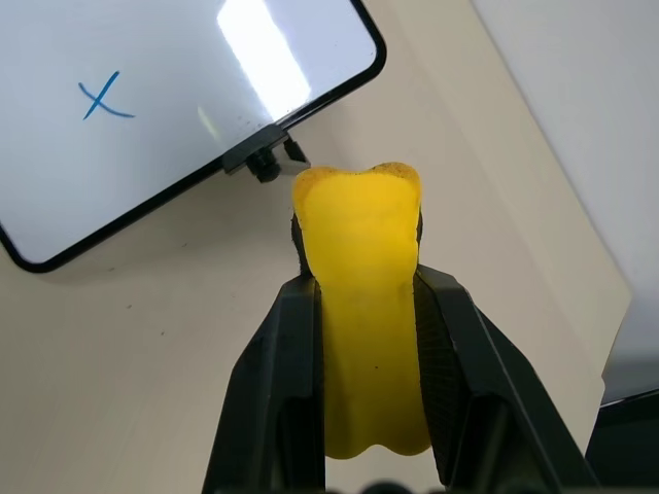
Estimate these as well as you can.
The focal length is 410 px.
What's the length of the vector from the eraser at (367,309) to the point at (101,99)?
15.1 centimeters
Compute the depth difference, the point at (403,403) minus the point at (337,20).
-8.8 centimeters
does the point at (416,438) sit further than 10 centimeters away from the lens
no
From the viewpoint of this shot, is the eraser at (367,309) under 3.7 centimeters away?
no
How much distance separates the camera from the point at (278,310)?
7.5 centimeters
